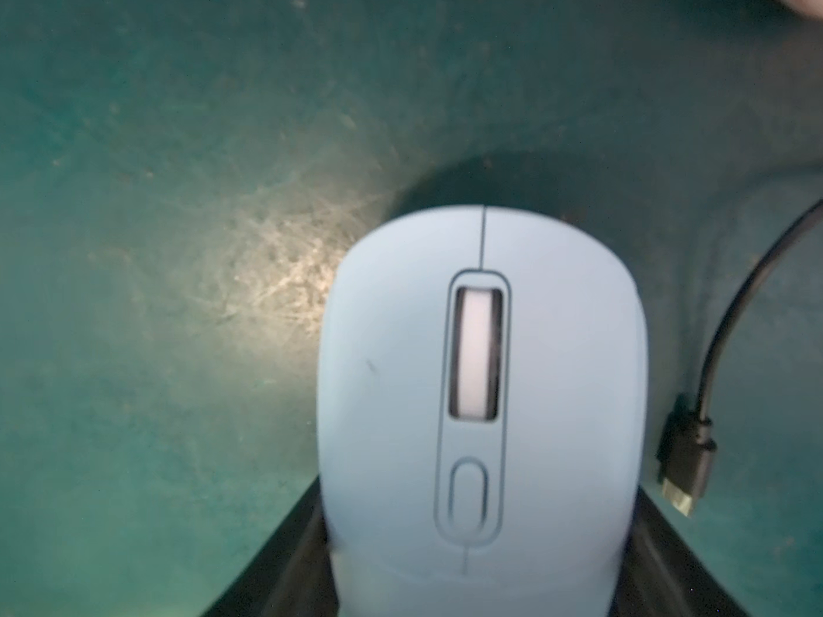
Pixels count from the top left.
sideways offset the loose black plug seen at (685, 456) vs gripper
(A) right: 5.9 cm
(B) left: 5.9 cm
A
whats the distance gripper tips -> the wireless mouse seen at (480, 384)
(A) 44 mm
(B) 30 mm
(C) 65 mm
A
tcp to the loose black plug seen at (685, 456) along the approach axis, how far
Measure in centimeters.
1.0 cm.
